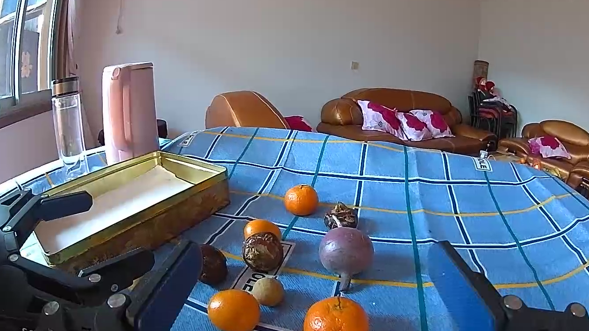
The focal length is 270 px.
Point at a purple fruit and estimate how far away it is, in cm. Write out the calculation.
Location: (346, 251)
Edges: (328, 270), (363, 233)
Size in the image = √((363 − 328)² + (270 − 233)²) = 51 px
Actual size ≈ 4.8 cm
Depth = focal length × actual size / size in the image = 270 × 4.8 / 51 = 25.4 cm
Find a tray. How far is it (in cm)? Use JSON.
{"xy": [132, 190], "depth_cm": 38.7}
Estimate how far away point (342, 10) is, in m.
2.685
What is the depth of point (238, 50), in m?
2.403
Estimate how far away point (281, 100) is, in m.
2.751
